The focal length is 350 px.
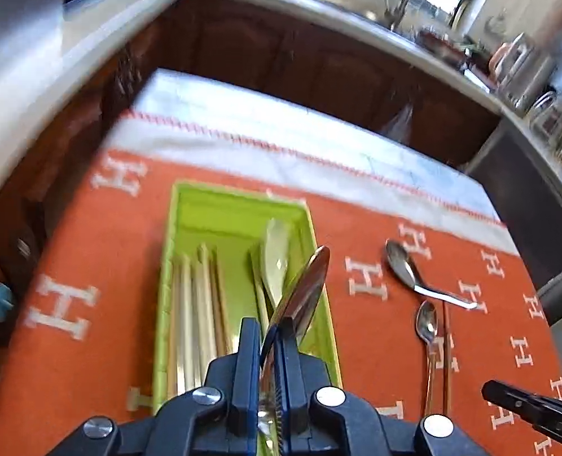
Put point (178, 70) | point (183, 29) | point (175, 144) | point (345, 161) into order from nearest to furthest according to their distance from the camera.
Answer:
point (175, 144), point (345, 161), point (183, 29), point (178, 70)

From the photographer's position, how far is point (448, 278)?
39.8 cm

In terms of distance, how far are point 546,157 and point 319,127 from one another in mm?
823

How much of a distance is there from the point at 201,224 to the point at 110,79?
33.2cm

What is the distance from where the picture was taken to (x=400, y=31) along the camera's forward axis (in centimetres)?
116.6

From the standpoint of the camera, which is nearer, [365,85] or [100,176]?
[100,176]

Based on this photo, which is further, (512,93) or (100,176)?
(512,93)

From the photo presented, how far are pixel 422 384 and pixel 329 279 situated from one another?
5.36 inches

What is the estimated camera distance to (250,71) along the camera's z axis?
92.0 centimetres

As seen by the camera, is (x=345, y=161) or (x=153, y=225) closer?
(x=153, y=225)

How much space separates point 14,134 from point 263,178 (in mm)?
258

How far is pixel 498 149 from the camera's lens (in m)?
1.001

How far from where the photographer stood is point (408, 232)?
0.421 m

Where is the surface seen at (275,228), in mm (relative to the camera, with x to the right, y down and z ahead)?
(-4, 0, 292)

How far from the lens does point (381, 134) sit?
3.534 ft

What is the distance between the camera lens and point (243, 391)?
0.077 m

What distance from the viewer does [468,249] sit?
1.514 feet

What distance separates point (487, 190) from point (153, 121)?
3.521 feet

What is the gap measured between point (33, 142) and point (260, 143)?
0.266 metres

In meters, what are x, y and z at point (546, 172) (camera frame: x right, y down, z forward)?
(0.788, -0.172, 0.797)

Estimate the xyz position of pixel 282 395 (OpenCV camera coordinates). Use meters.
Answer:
(0.001, 0.041, 0.078)

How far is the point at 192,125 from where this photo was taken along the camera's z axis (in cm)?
40.2

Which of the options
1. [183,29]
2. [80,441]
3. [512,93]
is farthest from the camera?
[512,93]
